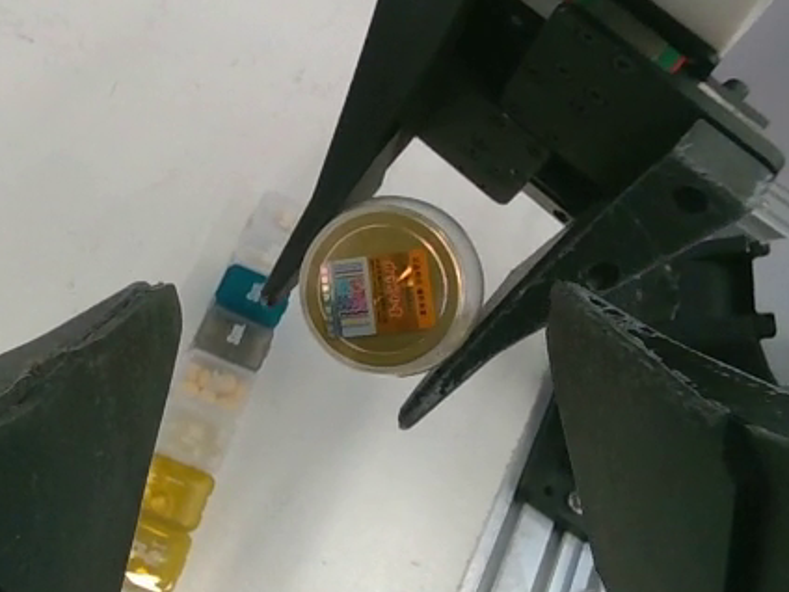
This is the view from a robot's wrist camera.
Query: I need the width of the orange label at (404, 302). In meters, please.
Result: Approx. 0.013 m.
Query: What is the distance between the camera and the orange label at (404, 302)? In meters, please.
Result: Approx. 0.170 m.
